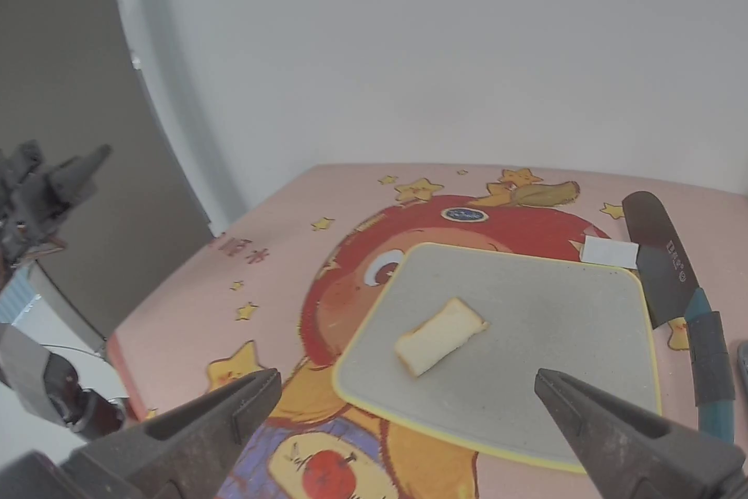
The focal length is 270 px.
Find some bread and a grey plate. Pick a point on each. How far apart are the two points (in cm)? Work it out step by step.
Bread: at (447, 332), depth ≈ 22.3 cm
Grey plate: at (575, 318), depth ≈ 21.2 cm
Gap in the image plane ≈ 11.5 cm
Depth gap = 22.3 - 21.2 = 1.1 cm
Distance = √(gap in the image plane² + depth gap²) = √(11.5² + 1.1²) = 11.6 cm
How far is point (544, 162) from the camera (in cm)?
44.7
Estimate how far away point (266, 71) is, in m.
0.553
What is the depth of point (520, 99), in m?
0.401
